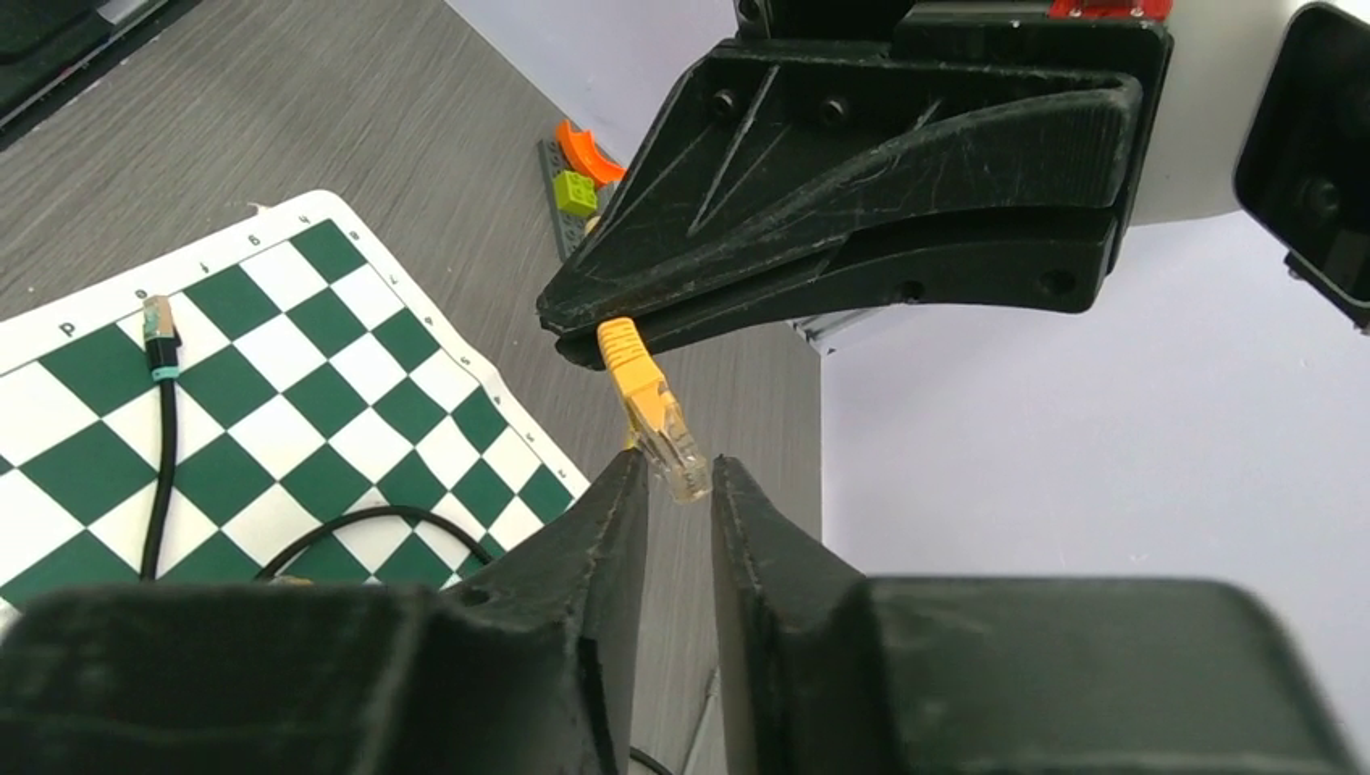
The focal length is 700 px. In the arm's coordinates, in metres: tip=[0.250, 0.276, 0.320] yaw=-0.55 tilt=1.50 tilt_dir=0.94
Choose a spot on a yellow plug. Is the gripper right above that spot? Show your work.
Yellow plug: at (658, 428)
Where the gripper would land: (180, 665)
Error right in the picture ≈ -0.016 m (measured parallel to the ground, though from here the point appears right of the landing spot)
Error up in the picture ≈ -0.002 m
Picture right, in the arm's axes = (cos(yaw), sin(yaw)) = (cos(-0.55), sin(-0.55)) = (0.853, -0.523)
Picture up, in the arm's axes = (-sin(yaw), cos(yaw)) = (0.523, 0.853)
Move = error right · picture right + error up · picture up = -0.016 · (0.853, -0.523) + (-0.002) · (0.523, 0.853) = (-0.015, 0.007) m
Target = tip + move = (0.250, 0.276) + (-0.015, 0.007) = (0.235, 0.283) m
Distance to move = √((-0.015)² + 0.007²) = 0.017 m
Lined up (within 0.02 m)? 0.017 < 0.02, so yes
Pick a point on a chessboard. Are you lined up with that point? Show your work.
Chessboard: at (349, 412)
Where the gripper would land: (180, 665)
Error right in the picture ≈ 0.037 m
Error up in the picture ≈ 0.153 m
Picture right, in the arm's axes = (cos(yaw), sin(yaw)) = (cos(-0.55), sin(-0.55)) = (0.853, -0.523)
Picture up, in the arm's axes = (-sin(yaw), cos(yaw)) = (0.523, 0.853)
Move = error right · picture right + error up · picture up = 0.037 · (0.853, -0.523) + 0.153 · (0.523, 0.853) = (0.112, 0.111) m
Target = tip + move = (0.250, 0.276) + (0.112, 0.111) = (0.362, 0.387) m
Distance to move = √(0.112² + 0.111²) = 0.158 m
Lined up (within 0.02 m)? 0.158 ≥ 0.02, so no
